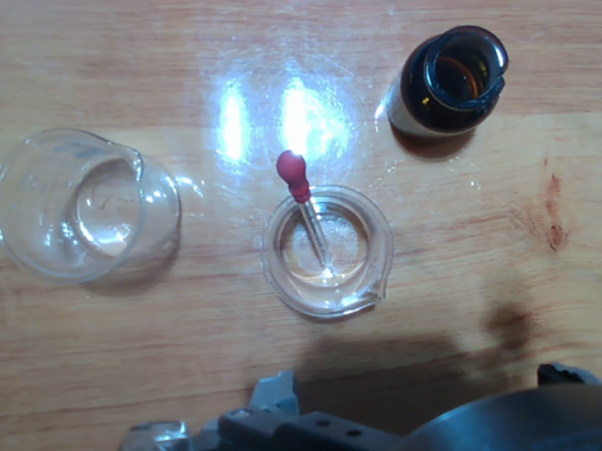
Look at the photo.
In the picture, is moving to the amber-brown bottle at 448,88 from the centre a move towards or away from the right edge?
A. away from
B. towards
B.

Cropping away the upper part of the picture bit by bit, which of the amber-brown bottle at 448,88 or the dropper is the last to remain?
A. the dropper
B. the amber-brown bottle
A.

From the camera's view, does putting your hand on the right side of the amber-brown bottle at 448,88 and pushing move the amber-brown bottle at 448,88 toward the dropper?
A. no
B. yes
B.

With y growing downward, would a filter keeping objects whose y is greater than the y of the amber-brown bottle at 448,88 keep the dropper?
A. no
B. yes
B.

